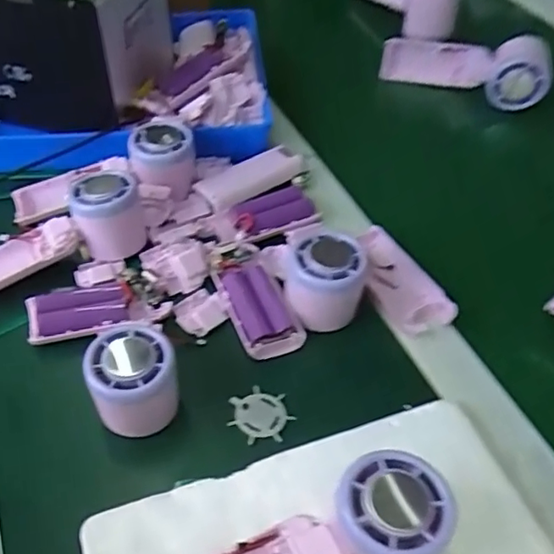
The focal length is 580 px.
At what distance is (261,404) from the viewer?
0.386 metres

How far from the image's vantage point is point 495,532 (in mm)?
332

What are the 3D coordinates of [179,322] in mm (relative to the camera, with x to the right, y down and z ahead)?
(-74, 34, 428)

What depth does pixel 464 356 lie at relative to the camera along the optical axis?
42.2cm

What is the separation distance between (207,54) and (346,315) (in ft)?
1.017

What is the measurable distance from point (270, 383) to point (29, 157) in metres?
0.307

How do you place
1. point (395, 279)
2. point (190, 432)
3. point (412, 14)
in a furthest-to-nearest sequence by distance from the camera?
point (412, 14) > point (395, 279) > point (190, 432)

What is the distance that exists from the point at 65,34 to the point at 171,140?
0.130 metres

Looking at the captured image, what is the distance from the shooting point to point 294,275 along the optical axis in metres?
0.416

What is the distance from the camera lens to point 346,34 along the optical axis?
2.697ft

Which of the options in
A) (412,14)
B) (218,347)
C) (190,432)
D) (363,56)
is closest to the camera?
(190,432)

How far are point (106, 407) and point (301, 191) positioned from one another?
272 millimetres

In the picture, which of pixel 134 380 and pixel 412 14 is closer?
pixel 134 380

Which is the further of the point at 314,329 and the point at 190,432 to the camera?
the point at 314,329

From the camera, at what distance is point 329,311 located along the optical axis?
0.418 metres

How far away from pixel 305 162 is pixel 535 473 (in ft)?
1.042

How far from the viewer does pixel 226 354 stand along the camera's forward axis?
412 millimetres

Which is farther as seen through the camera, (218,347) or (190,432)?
(218,347)

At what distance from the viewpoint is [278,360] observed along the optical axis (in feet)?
1.358

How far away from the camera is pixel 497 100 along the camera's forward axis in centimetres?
64.0

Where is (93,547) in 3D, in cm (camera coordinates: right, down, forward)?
(-10.4, 15.5, 30.9)

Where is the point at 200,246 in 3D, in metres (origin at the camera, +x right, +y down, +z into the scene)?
(-0.063, -0.024, 0.467)
